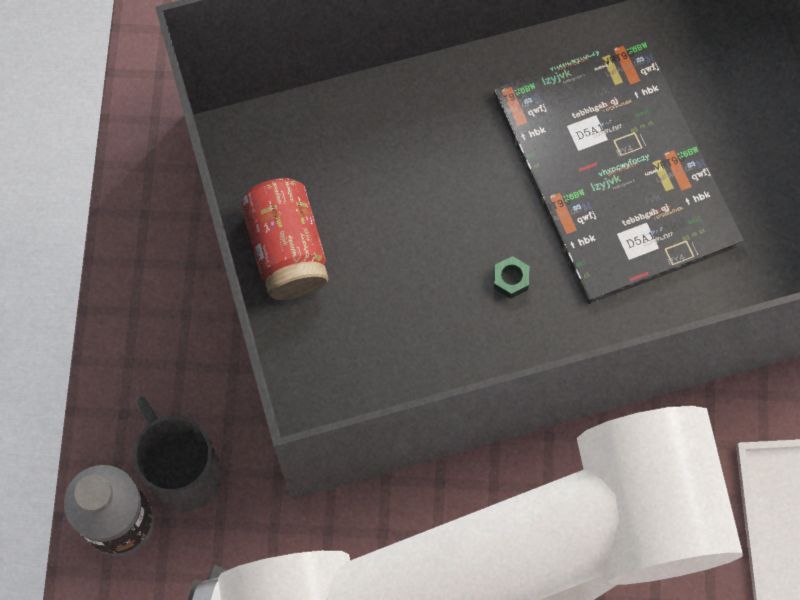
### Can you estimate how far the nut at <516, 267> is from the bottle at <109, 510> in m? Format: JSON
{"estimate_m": 0.44}

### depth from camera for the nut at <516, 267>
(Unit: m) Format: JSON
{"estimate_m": 1.57}

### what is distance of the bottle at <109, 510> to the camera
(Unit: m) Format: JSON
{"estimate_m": 1.40}

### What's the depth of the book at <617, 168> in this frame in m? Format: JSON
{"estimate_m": 1.60}

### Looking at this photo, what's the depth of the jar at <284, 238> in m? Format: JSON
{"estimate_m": 1.53}

